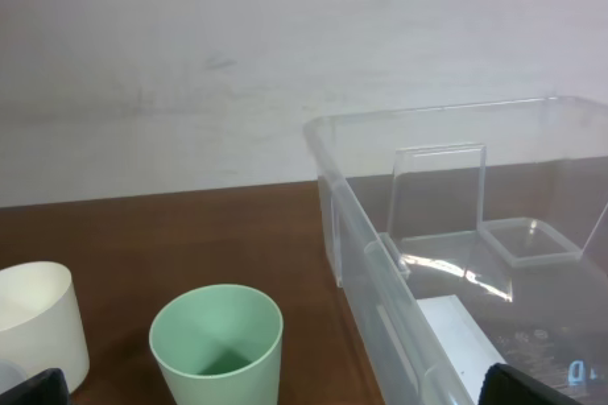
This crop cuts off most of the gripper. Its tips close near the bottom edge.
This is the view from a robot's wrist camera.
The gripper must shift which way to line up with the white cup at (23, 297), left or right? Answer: left
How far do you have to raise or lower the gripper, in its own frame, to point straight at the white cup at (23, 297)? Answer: 11.0cm down
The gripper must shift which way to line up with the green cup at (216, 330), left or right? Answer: left
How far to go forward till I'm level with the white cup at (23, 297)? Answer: 19.9cm
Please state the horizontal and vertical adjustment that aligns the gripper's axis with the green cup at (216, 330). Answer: 4.3cm to the left; 11.1cm down
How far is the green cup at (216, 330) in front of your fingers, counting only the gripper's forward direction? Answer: 16.3cm
